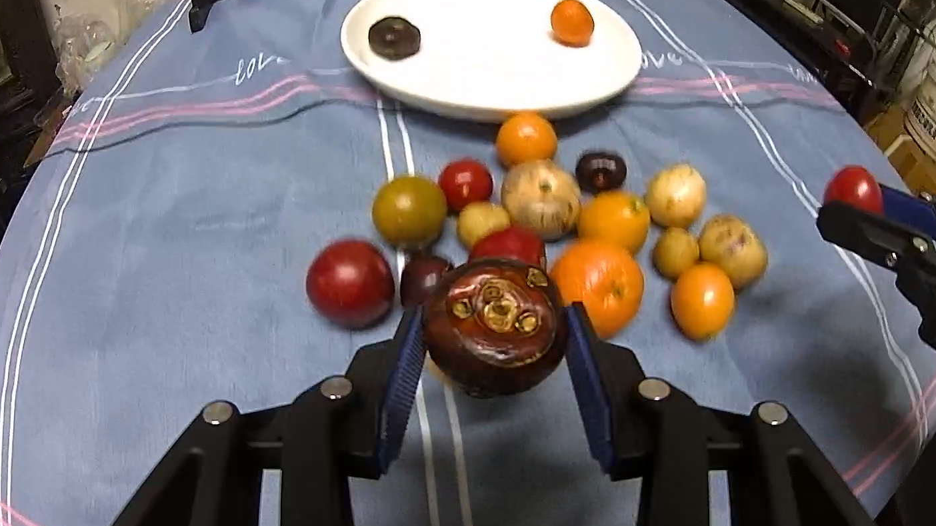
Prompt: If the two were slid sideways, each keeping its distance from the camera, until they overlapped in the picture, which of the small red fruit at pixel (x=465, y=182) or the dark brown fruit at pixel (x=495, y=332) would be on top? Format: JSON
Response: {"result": "the dark brown fruit"}

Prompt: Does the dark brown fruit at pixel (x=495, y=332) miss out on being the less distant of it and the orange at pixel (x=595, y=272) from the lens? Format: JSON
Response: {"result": "no"}

